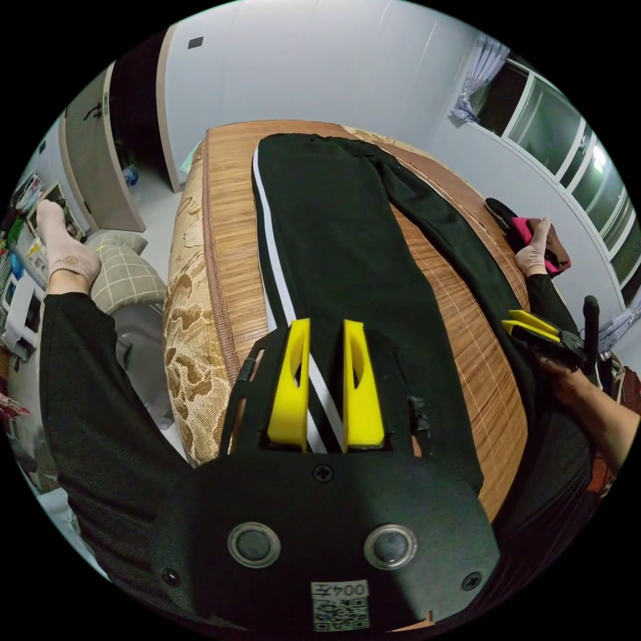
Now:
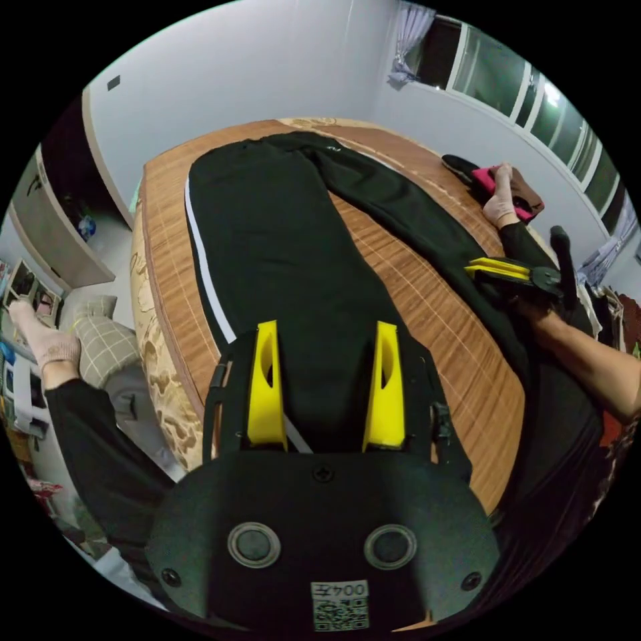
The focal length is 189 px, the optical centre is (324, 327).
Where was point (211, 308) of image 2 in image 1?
[269, 259]
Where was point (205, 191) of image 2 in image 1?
[274, 165]
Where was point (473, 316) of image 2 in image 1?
[496, 340]
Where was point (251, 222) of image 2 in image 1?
[317, 201]
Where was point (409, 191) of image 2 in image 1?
[455, 220]
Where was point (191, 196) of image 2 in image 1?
[259, 165]
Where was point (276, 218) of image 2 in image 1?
[340, 205]
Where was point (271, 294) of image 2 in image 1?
[330, 264]
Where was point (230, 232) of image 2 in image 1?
[297, 203]
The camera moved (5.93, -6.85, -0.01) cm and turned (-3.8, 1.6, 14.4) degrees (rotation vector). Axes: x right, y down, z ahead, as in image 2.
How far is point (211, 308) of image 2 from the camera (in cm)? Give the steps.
Same point in image 1: (269, 259)
Lens distortion: too large to triangulate
Estimated depth ≈ 27.4 cm
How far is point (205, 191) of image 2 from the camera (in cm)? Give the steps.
Same point in image 1: (274, 165)
Lens distortion: too large to triangulate
Estimated depth ≈ 38.6 cm
